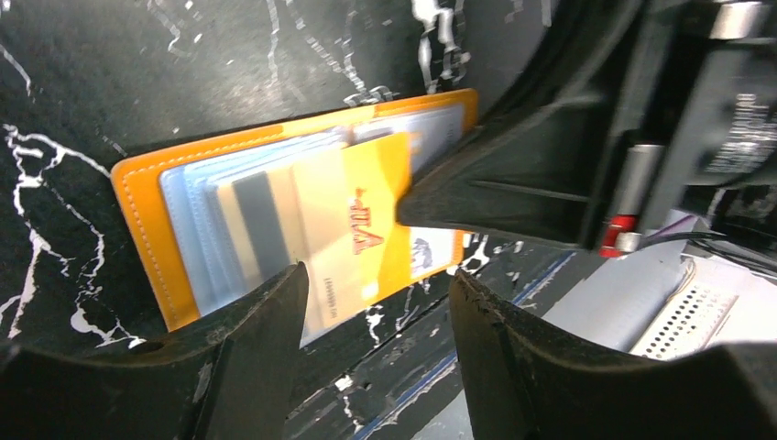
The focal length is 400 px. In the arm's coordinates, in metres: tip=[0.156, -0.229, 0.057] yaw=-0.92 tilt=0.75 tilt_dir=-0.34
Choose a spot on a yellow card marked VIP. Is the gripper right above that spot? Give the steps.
Yellow card marked VIP: at (377, 211)
Where the gripper would land: (333, 239)
Error right in the image: about 0.023 m
Error up in the image: about 0.007 m
Image right, in the arm's axes = (cos(yaw), sin(yaw)) = (cos(-0.92), sin(-0.92)) = (0.606, -0.796)
Image up, in the arm's axes = (-sin(yaw), cos(yaw)) = (0.796, 0.606)
Move = error right * image right + error up * image up = 0.023 * (0.606, -0.796) + 0.007 * (0.796, 0.606) = (0.020, -0.014) m
Target = tip + move = (0.156, -0.229) + (0.020, -0.014) = (0.176, -0.243) m
Distance to move = sqrt(0.020^2 + (-0.014)^2) = 0.024 m
Lined up (within 0.02 m)? 0.024 >= 0.02, so no
